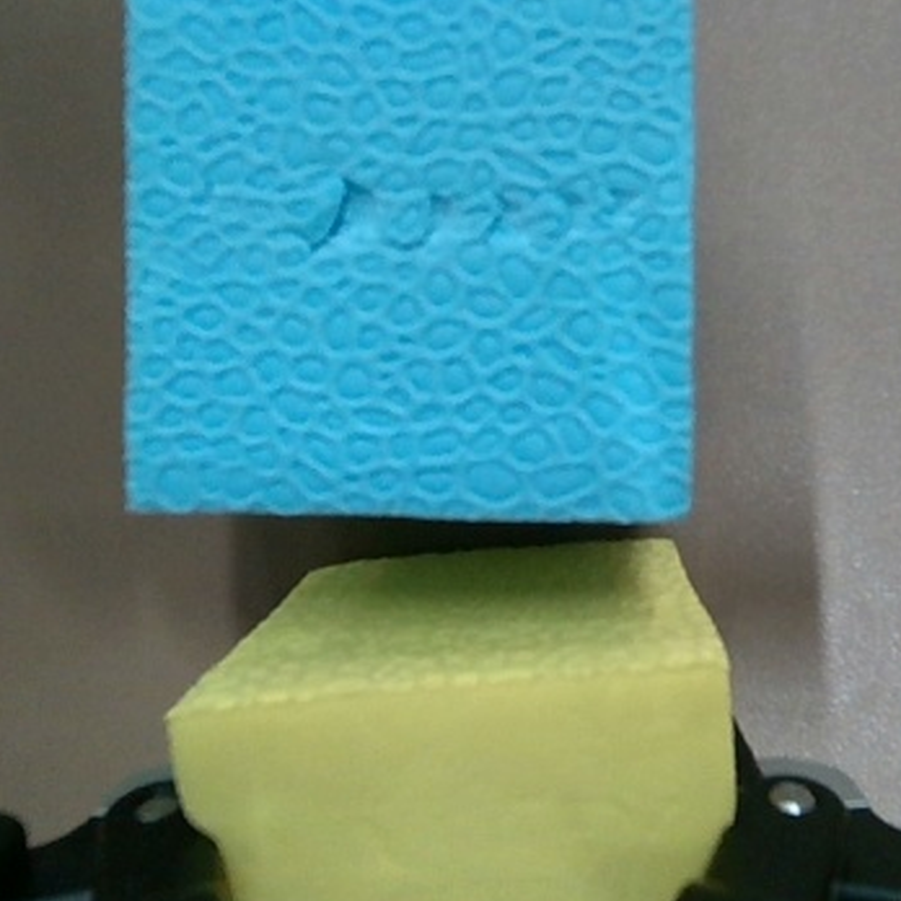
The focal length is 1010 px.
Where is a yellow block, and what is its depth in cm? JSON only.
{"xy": [462, 749], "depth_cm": 10.0}
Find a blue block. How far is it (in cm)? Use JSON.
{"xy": [410, 187], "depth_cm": 9.8}
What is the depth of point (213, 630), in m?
0.164
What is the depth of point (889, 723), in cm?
15.8
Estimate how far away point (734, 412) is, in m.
0.160
